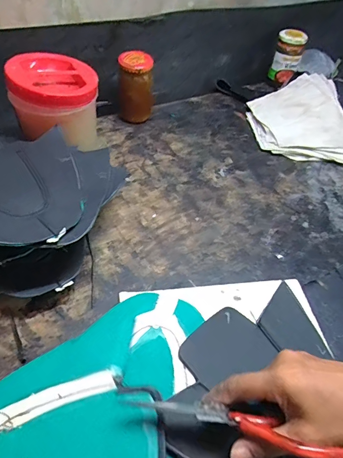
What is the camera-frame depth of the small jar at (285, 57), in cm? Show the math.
Opposite edges: (295, 29), (280, 85)
Actual size across the line of sight: about 12.8 cm
Size in pixels = sqrt((295 - 280)^2 + (85 - 29)^2) = 58 px
Focal length: about 360 px
Distance = focal length * actual size / size in pixels = 360 * 12.8 / 58 = 79.4 cm
